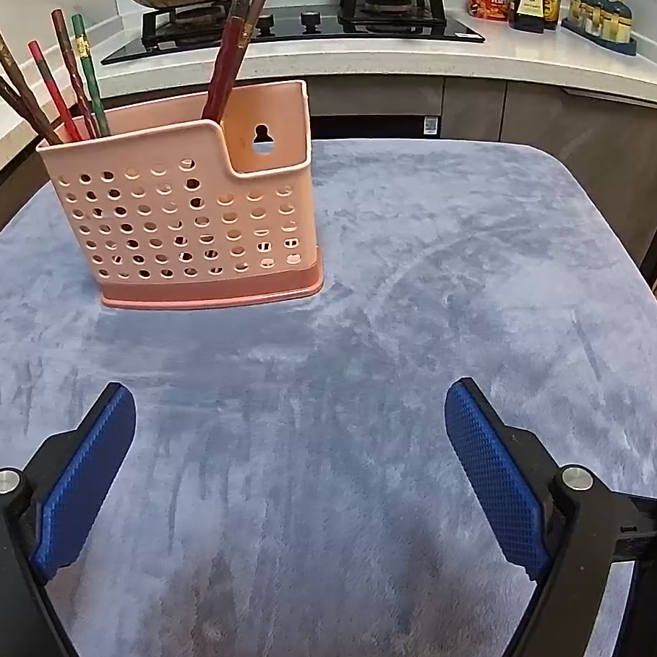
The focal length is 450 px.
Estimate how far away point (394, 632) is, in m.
0.156
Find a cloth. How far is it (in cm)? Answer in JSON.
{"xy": [294, 553], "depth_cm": 19.5}
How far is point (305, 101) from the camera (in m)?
0.284
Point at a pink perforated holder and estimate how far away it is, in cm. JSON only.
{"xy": [186, 213], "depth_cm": 28.7}
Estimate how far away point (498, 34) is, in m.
0.794
